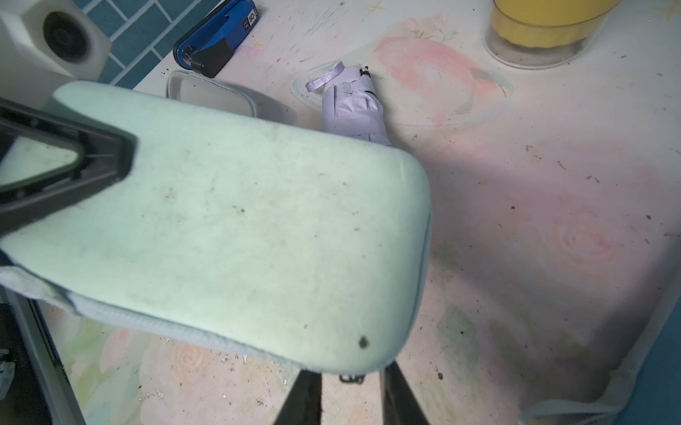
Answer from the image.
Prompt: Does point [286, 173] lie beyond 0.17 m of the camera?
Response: nope

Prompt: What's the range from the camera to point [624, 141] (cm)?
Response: 21.8

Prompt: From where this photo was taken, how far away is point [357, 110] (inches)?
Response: 9.8

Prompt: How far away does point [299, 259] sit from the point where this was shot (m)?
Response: 0.088

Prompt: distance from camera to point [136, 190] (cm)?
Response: 10.0

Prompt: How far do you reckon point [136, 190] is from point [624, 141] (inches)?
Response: 14.5

